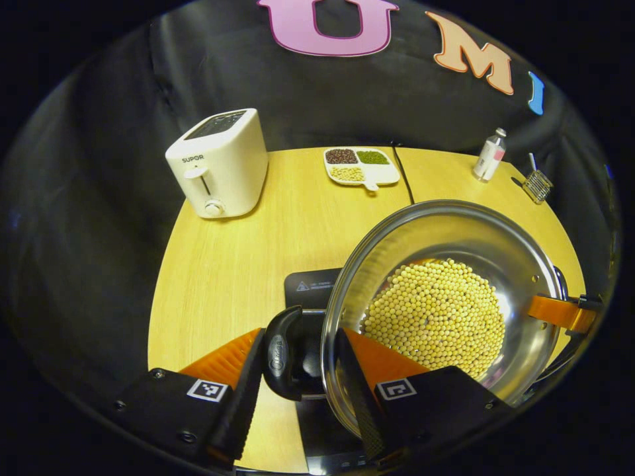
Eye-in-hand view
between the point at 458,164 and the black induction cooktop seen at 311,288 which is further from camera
The point at 458,164.
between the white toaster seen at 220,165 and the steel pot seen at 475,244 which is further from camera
The white toaster.
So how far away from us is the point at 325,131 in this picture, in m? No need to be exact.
About 0.50 m.
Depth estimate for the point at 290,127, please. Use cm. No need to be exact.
About 48 cm.
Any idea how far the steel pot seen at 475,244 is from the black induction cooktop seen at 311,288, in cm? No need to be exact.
About 19 cm.
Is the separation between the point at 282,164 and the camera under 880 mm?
Yes.
